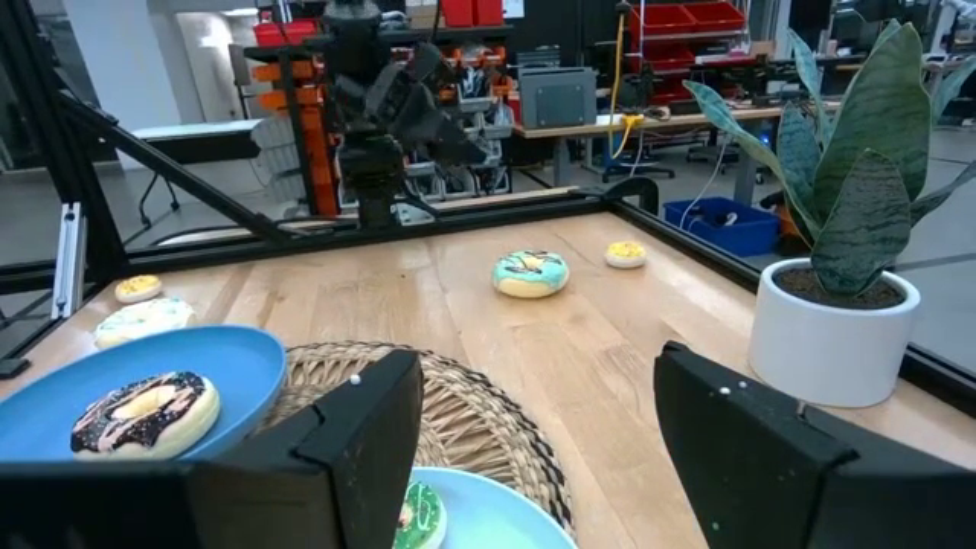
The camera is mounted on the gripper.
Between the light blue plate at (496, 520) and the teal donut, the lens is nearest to the light blue plate.
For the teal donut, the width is 8 cm.
